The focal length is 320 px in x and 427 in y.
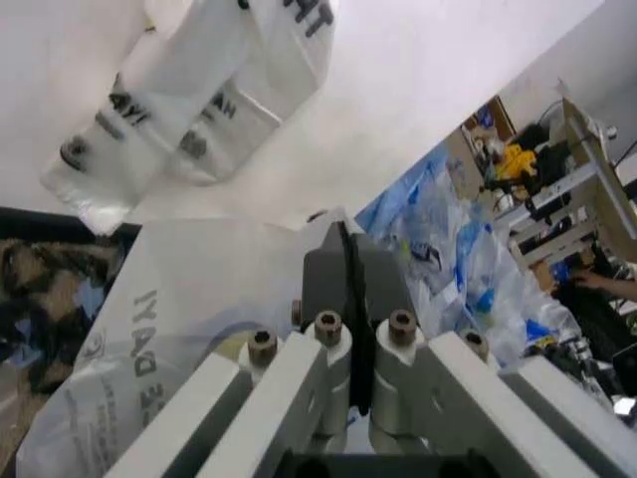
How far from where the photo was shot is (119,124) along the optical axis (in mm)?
288

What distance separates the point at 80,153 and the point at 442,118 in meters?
0.576

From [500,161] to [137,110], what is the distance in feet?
14.333

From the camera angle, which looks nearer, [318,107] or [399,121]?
[318,107]

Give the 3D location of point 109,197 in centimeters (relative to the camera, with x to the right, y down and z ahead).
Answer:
(-22.2, -3.5, 33.7)

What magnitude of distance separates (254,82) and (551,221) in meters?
2.627

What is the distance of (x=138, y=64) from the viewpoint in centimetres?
26.5

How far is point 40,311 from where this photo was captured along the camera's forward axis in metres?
0.430

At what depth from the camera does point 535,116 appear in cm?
411.0

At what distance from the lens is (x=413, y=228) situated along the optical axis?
1.012 m

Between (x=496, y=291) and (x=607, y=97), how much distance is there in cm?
495.7

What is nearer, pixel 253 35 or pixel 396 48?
pixel 253 35

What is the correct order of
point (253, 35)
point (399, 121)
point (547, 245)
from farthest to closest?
1. point (547, 245)
2. point (399, 121)
3. point (253, 35)

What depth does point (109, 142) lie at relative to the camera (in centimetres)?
29.7

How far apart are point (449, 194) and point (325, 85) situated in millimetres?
740

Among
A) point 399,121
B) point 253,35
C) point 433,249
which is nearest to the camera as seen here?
point 253,35

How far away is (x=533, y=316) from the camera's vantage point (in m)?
1.014

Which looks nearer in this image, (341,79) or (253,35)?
(253,35)

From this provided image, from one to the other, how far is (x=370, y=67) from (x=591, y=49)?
4.570m

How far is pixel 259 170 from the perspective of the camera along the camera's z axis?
522 millimetres

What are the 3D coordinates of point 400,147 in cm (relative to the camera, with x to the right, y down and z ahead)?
(16.5, -13.9, 64.0)

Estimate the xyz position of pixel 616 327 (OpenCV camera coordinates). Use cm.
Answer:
(141.4, 30.6, 151.2)

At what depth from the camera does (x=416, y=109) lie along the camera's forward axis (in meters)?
0.561
